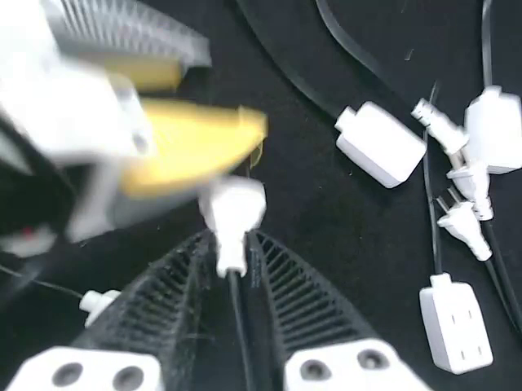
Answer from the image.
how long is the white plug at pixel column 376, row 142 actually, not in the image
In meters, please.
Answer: 0.056
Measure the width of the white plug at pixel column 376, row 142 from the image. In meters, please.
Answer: 0.037
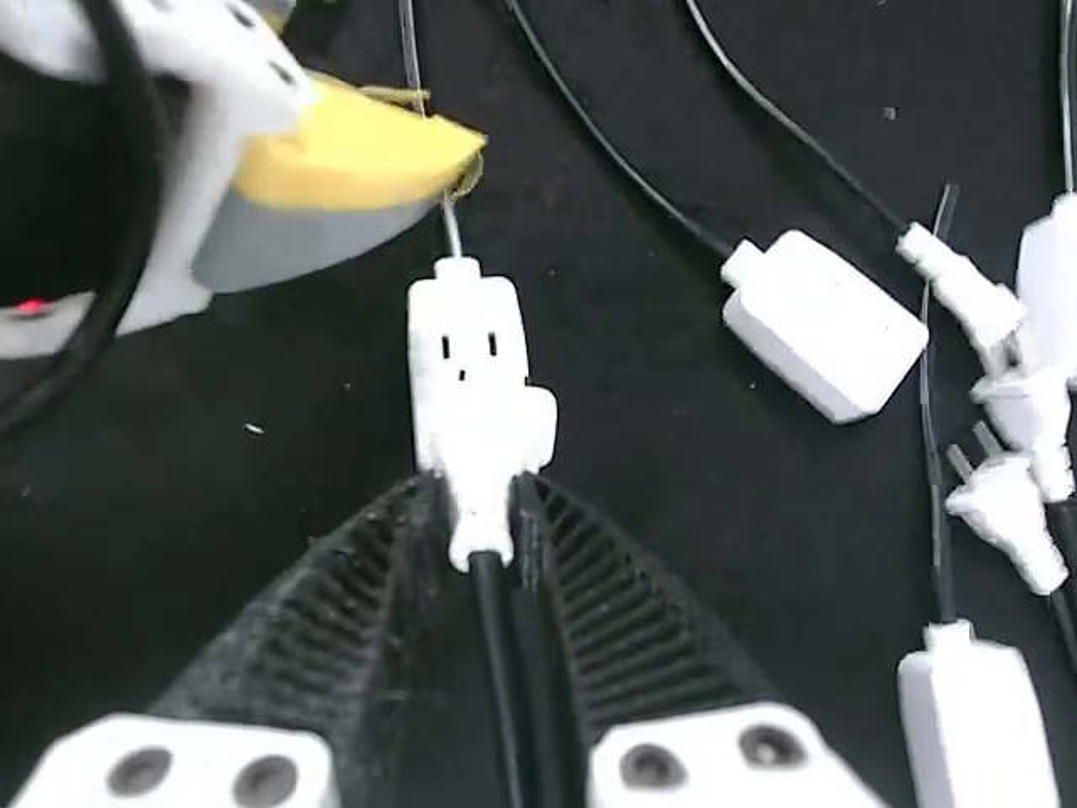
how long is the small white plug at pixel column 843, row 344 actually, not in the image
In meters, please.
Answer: 0.057
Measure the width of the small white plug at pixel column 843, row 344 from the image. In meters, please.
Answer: 0.034
